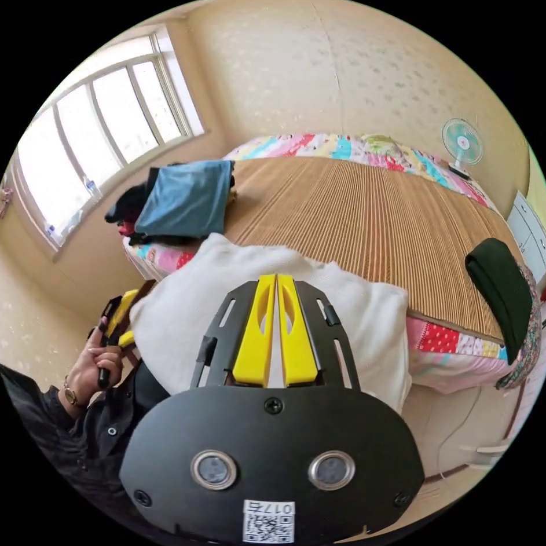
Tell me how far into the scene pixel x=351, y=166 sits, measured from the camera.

The camera sees pixel x=351, y=166 at a depth of 81.9 centimeters.

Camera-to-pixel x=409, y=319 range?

The distance between the lens and pixel x=409, y=319 is 28.5 centimeters.

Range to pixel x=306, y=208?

As far as I can tell, pixel x=306, y=208 is 59.1 centimeters from the camera.

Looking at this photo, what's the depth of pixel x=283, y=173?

From the lens, pixel x=283, y=173 is about 84.5 centimeters away.

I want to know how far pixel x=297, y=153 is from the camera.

Pixel x=297, y=153 sits 106.3 centimeters from the camera.

